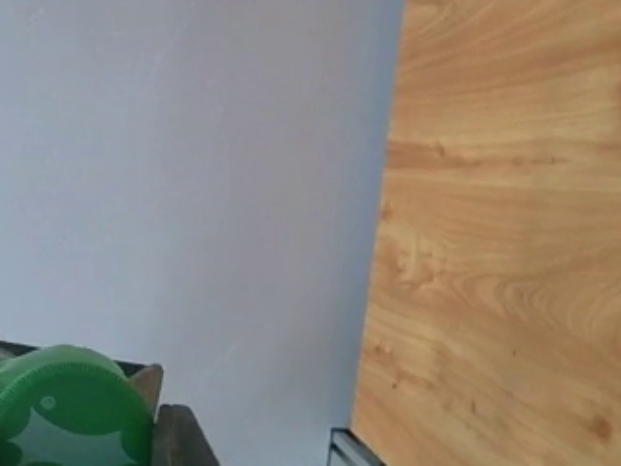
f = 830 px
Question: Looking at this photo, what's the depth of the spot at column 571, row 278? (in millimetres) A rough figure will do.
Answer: Close to 500 millimeters.

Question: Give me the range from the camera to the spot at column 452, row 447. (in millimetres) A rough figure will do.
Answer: It's 606 millimeters away.

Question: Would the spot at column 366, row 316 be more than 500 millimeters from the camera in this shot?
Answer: Yes.

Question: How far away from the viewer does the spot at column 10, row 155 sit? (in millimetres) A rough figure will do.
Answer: The spot at column 10, row 155 sits about 717 millimeters away.

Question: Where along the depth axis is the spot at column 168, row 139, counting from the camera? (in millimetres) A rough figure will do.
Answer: Approximately 752 millimeters.

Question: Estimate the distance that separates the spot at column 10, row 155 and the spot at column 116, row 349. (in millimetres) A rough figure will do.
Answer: About 204 millimeters.

